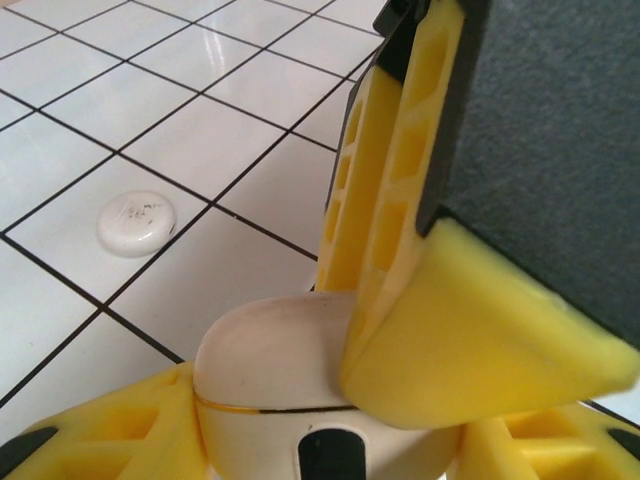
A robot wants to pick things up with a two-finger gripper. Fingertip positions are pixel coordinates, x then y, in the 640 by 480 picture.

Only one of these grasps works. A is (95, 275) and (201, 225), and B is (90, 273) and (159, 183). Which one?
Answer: B

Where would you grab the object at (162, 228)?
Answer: [[85, 251], [189, 207]]

